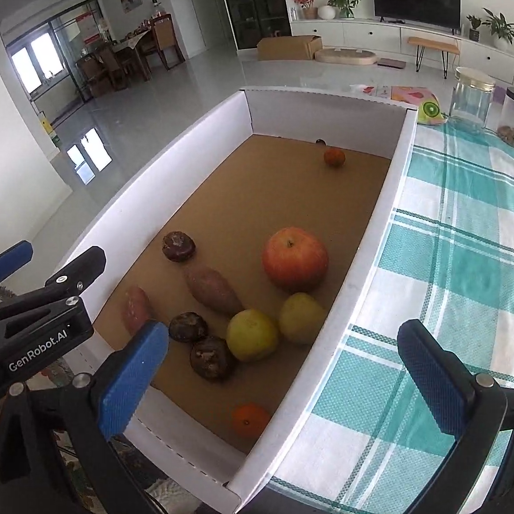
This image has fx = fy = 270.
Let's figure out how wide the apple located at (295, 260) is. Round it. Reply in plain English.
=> The physical width of the apple located at (295, 260) comes out to 7 cm.
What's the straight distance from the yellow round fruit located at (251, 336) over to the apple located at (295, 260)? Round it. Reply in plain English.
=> The straight-line distance between the yellow round fruit located at (251, 336) and the apple located at (295, 260) is 8 cm.
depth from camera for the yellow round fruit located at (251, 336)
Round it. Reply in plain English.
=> As far as I can tell, the yellow round fruit located at (251, 336) is 23 cm from the camera.
